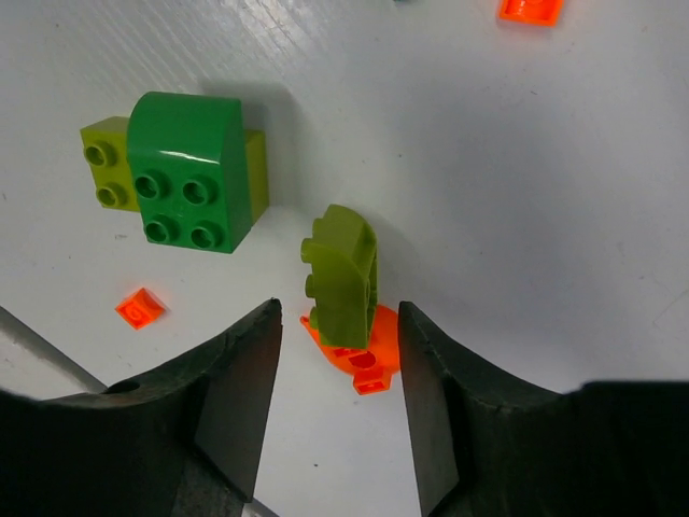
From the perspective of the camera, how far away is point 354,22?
131 millimetres

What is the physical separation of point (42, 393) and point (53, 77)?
213 millimetres

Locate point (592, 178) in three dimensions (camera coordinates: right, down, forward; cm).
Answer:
(8.2, -2.7, 14.4)

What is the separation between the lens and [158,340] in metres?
0.231

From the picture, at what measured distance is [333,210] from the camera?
16.4cm

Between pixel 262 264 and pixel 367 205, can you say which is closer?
pixel 367 205

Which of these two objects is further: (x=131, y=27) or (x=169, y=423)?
(x=131, y=27)

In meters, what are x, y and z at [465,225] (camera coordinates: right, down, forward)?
(0.043, -0.012, 0.162)

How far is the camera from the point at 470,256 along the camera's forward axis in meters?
0.169

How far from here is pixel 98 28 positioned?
146 millimetres

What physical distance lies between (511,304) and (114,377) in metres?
0.234

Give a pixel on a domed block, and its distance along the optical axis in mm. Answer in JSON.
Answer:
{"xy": [192, 172], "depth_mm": 128}

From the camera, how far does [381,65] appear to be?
137 millimetres

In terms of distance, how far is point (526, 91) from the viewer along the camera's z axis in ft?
0.438

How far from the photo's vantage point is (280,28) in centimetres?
13.6

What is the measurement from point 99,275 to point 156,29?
0.127m

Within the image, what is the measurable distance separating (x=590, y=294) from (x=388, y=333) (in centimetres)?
8.5

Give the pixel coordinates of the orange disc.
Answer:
[364,355]

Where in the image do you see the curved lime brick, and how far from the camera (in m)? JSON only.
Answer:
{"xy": [345, 275], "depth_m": 0.147}

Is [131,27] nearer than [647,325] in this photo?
Yes
